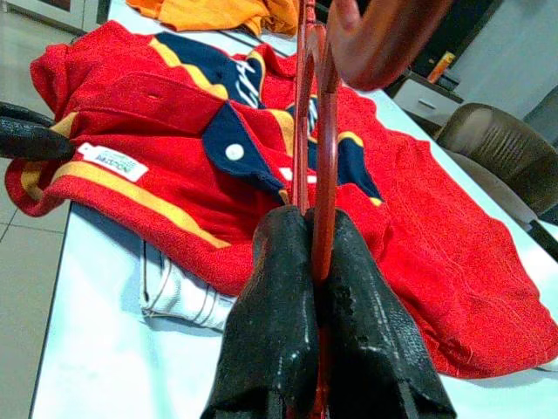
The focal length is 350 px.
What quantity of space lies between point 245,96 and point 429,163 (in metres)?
0.378

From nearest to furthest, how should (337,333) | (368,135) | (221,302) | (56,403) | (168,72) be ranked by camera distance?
(337,333), (56,403), (221,302), (168,72), (368,135)

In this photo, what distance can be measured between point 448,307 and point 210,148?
0.687 feet

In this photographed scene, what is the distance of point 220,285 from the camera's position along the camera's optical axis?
0.196 metres

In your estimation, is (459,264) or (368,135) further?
(368,135)

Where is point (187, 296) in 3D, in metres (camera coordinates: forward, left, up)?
(0.195, 0.051, -0.050)

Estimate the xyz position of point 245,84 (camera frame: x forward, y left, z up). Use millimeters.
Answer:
(396, 38, 135)

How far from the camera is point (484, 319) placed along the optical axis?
301 mm

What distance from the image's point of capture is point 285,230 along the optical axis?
0.075m

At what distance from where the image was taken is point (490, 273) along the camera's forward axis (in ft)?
1.252

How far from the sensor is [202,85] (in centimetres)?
35.2

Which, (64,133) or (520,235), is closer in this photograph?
(64,133)

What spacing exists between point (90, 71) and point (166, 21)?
1.024ft

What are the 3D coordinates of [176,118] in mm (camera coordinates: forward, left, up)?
(275, 80, 68)

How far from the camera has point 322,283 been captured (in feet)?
0.228

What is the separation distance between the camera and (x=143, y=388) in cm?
17.5

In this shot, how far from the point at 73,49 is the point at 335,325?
0.415 metres

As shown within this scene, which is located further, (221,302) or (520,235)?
(520,235)

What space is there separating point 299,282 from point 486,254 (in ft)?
1.401

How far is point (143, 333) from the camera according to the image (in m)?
0.196

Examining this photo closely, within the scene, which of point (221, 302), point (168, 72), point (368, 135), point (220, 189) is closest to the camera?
point (221, 302)

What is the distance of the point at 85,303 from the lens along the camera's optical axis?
0.196 m

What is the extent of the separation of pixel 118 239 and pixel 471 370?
27.1 cm
